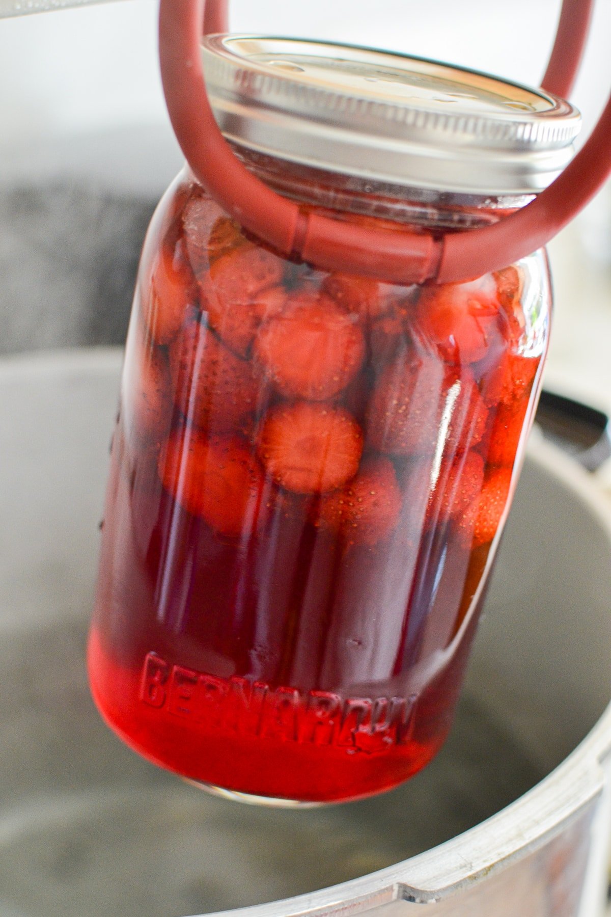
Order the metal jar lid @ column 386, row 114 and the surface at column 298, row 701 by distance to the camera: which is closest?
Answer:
Going with the metal jar lid @ column 386, row 114.
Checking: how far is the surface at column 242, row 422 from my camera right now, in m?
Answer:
It's about 0.348 m away.
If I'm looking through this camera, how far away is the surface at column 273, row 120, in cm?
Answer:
The surface at column 273, row 120 sits about 32.6 cm away.
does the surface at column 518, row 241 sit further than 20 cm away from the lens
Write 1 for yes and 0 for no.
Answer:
1
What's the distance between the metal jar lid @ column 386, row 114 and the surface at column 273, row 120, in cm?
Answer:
It's about 2.7 cm.
